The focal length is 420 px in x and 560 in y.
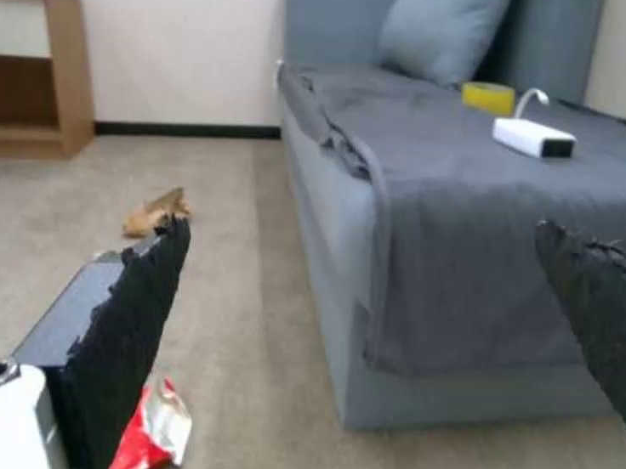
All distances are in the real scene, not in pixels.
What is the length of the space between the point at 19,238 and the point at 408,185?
102.7 centimetres

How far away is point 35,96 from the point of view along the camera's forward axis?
68.32 inches

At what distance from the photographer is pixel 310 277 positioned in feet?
3.05

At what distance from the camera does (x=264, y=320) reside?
33.21 inches

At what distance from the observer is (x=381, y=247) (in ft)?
1.52

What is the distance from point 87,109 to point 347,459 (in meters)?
1.67

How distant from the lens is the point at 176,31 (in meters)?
1.80

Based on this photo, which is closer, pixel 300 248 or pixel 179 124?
pixel 300 248

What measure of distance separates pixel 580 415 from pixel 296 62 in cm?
142.8

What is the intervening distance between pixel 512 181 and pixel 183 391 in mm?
546

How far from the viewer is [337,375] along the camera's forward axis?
659 mm

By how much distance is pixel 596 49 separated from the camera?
1.09 meters

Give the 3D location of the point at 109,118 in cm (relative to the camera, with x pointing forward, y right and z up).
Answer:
(185.1, -89.8, 38.5)

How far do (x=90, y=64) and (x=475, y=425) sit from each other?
5.995 feet

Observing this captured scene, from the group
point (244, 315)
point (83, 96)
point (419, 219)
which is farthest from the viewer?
point (83, 96)

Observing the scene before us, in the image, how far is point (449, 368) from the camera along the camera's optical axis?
519 millimetres

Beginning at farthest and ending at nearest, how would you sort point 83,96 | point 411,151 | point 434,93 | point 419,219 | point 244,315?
point 83,96 → point 434,93 → point 244,315 → point 411,151 → point 419,219

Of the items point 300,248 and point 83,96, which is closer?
point 300,248

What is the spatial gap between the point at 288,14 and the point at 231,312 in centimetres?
119.0

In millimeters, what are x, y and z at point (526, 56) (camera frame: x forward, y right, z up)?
(1157, 609, 381)

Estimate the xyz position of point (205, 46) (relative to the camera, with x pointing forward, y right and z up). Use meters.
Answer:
(1.829, -0.470, 0.620)

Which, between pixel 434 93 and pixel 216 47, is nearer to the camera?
pixel 434 93

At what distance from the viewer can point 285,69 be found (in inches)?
54.61
